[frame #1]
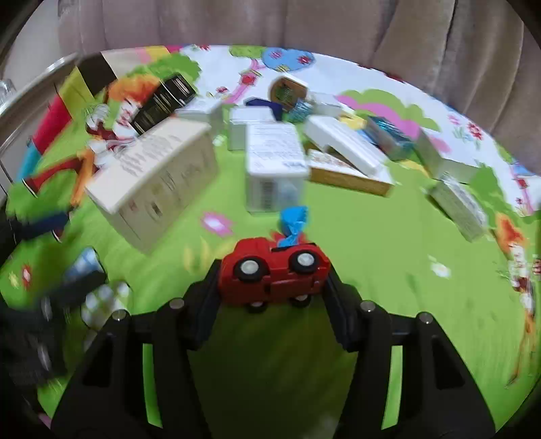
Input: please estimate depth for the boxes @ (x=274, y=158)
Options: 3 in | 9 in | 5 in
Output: 5 in
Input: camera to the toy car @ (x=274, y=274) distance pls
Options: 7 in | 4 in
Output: 4 in
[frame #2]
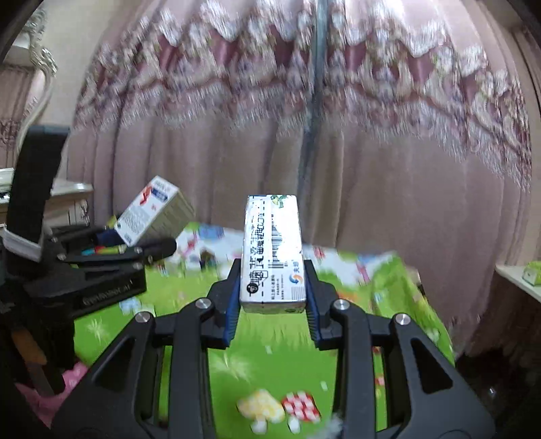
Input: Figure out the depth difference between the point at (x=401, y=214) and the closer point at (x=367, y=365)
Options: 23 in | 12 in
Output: 23 in
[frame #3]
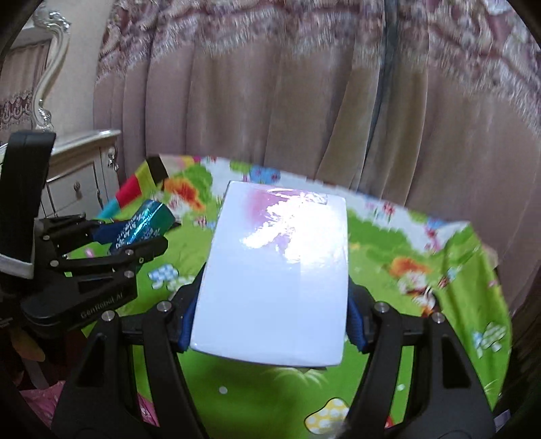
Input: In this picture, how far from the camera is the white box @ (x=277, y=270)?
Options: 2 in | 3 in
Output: 3 in
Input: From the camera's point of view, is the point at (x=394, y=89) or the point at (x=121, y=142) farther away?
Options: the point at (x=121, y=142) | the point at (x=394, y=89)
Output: the point at (x=121, y=142)
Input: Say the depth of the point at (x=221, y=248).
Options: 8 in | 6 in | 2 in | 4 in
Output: 4 in
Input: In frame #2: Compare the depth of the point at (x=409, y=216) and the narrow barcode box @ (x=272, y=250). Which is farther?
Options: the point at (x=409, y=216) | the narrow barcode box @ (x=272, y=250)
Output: the point at (x=409, y=216)
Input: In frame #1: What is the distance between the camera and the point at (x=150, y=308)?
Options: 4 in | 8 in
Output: 4 in
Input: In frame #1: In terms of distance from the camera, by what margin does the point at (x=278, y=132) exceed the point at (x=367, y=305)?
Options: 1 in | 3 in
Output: 3 in
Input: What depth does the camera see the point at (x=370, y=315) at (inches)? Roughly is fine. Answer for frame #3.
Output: 3 in.
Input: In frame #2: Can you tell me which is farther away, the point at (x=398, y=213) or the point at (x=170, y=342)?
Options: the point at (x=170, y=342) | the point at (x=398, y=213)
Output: the point at (x=398, y=213)
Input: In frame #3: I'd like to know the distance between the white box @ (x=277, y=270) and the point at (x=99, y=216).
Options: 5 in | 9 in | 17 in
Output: 17 in
